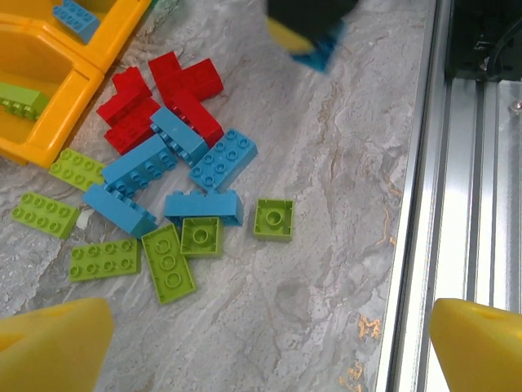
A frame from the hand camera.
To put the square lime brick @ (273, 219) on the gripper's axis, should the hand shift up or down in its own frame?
Down

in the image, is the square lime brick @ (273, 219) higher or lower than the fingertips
Higher

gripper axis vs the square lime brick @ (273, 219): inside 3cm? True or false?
False

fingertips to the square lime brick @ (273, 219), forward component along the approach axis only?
6.8in

